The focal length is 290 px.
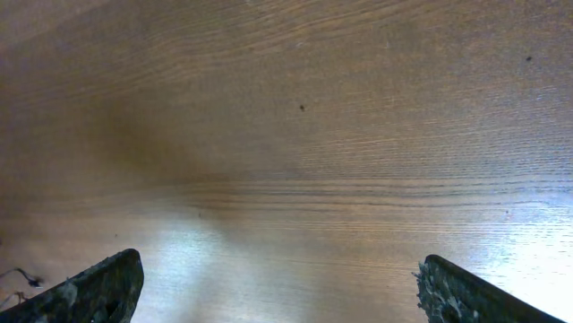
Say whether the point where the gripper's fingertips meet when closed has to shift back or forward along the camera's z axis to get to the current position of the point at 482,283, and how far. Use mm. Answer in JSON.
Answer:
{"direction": "back", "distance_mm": 24}

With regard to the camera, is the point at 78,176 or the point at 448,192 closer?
the point at 448,192

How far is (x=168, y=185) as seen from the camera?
15.43 inches

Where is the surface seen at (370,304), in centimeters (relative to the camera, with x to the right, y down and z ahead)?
(9.9, 16.5, 33.2)

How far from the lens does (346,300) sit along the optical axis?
342 mm

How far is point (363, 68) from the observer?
26.2 centimetres

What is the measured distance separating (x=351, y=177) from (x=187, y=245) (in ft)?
0.850

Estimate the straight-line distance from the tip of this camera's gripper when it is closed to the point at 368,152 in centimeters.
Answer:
20.9

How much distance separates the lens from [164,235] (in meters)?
0.424

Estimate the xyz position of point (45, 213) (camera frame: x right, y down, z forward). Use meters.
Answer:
(-0.436, 0.095, 0.525)

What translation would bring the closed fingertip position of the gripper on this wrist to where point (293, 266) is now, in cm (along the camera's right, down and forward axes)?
(1.2, 9.5, 26.1)

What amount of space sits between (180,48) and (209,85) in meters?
0.053

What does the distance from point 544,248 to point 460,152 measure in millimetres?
111

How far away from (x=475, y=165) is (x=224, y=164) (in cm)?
25.8

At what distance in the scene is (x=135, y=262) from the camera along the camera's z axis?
3.58 inches

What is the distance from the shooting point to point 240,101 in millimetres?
316

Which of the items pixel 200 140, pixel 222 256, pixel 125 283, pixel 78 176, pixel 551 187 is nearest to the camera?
pixel 125 283

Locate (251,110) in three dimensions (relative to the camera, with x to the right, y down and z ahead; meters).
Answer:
(-0.036, -0.054, 0.315)

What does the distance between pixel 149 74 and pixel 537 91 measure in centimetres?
38.5

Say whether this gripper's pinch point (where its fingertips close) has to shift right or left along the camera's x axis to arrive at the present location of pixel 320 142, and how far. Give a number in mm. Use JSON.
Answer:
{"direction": "right", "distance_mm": 38}

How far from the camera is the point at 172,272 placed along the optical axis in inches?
17.43

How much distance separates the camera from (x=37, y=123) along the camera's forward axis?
45.7 cm

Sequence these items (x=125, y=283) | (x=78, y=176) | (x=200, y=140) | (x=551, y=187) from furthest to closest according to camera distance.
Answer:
(x=78, y=176) → (x=200, y=140) → (x=551, y=187) → (x=125, y=283)

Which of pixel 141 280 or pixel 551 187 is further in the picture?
pixel 551 187

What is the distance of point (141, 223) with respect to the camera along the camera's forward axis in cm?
43.5

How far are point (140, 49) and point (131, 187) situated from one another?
193mm

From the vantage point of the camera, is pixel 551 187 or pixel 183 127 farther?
pixel 183 127
